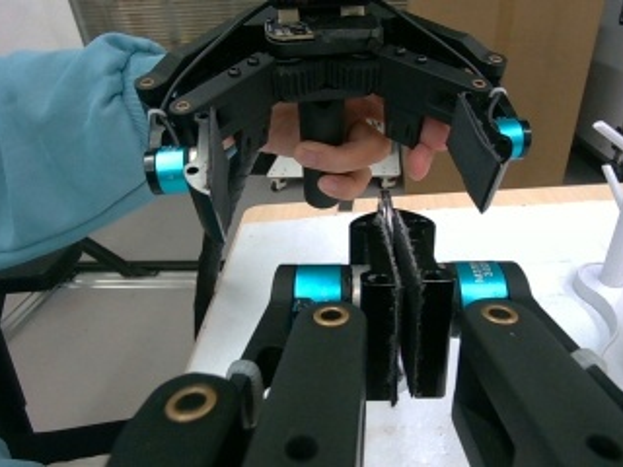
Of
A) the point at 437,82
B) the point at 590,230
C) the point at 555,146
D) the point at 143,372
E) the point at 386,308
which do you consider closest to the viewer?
the point at 386,308

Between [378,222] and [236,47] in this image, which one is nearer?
[378,222]

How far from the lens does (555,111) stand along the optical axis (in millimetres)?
1762

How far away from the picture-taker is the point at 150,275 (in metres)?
1.738

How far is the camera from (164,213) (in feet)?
7.112

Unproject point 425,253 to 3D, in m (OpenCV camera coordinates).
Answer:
(0.024, 0.004, 0.089)

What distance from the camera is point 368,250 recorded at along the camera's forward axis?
0.096 meters

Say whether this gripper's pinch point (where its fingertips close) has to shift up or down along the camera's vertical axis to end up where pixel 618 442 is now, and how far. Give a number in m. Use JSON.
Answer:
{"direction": "down", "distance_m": 0.016}

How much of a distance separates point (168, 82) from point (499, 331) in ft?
0.491

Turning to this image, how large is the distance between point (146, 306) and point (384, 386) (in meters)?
1.629

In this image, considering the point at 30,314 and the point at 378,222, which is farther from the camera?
the point at 30,314

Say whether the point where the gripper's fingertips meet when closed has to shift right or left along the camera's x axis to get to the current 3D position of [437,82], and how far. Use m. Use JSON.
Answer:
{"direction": "right", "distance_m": 0.033}

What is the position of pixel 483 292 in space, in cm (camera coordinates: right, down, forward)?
(3.4, 1.2, 8.1)

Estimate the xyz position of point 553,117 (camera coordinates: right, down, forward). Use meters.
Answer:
(1.066, -0.510, 1.776)

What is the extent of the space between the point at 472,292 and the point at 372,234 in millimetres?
29

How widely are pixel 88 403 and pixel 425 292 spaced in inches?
54.85

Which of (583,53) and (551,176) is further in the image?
(551,176)

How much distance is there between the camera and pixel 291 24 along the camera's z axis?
0.588 ft

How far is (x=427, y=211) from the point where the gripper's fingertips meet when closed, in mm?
463

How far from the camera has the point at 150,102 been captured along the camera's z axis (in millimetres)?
164

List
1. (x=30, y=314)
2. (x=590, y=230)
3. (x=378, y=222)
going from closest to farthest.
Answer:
(x=378, y=222) < (x=590, y=230) < (x=30, y=314)

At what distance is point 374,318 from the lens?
0.082 meters

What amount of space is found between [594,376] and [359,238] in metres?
0.058

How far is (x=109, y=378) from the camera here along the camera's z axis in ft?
4.246

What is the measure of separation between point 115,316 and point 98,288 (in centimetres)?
22.0

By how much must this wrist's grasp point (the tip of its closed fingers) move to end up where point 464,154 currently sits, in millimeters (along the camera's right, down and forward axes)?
(42, -37, 50)

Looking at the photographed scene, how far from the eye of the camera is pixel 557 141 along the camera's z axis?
5.999ft
